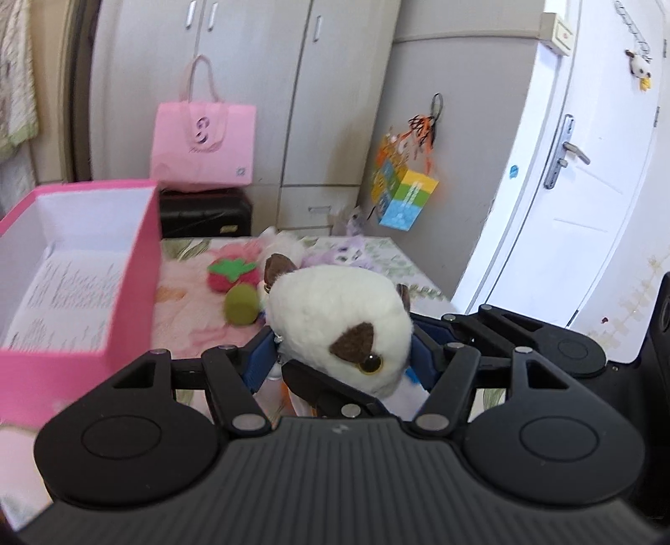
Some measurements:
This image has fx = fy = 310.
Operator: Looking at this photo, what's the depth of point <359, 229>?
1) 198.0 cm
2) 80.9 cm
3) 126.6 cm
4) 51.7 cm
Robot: 3
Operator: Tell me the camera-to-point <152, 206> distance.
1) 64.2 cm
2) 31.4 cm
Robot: 2
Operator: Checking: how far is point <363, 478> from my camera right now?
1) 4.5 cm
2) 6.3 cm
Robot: 1
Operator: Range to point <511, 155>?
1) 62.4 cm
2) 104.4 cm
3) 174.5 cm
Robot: 1
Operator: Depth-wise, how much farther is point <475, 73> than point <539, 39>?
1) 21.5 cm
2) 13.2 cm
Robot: 1
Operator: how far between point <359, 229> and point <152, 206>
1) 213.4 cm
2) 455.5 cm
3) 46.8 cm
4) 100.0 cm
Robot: 4
